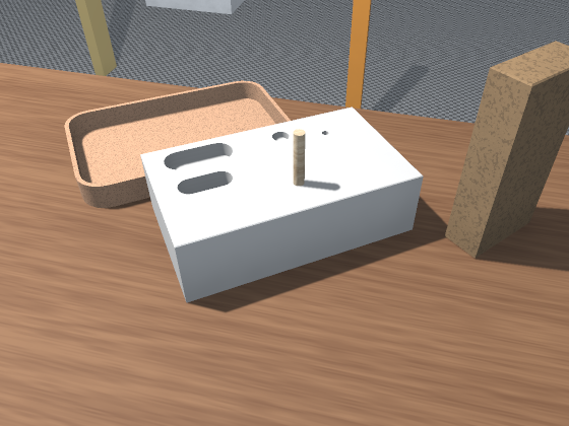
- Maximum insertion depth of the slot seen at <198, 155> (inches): 0.4in
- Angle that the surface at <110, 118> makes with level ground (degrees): 90°
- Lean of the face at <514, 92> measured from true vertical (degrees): 0°
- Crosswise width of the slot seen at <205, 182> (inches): 0.6in
